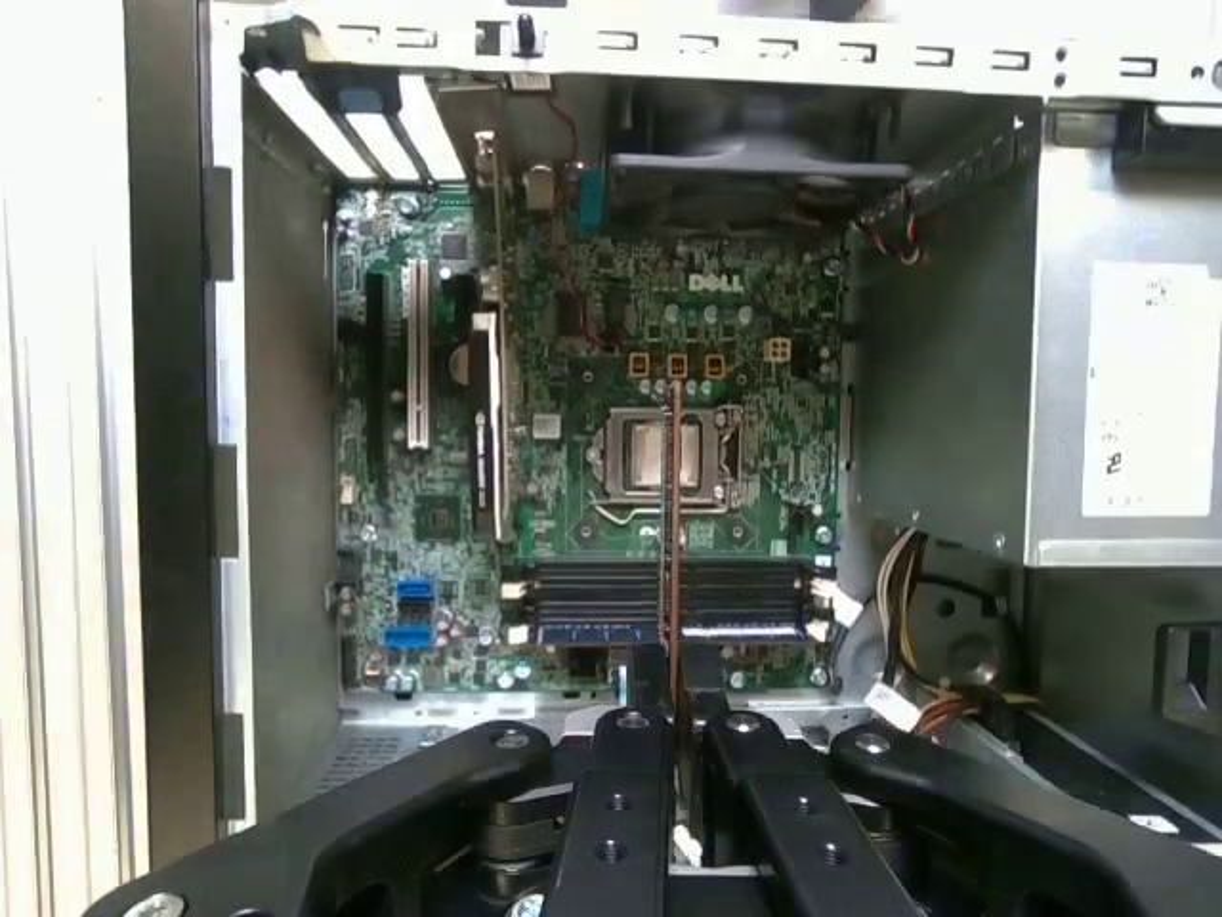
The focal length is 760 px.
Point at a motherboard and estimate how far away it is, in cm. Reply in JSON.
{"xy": [587, 325], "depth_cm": 36.4}
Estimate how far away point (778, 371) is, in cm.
37.1
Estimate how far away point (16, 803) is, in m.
0.369
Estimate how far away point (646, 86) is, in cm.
21.2
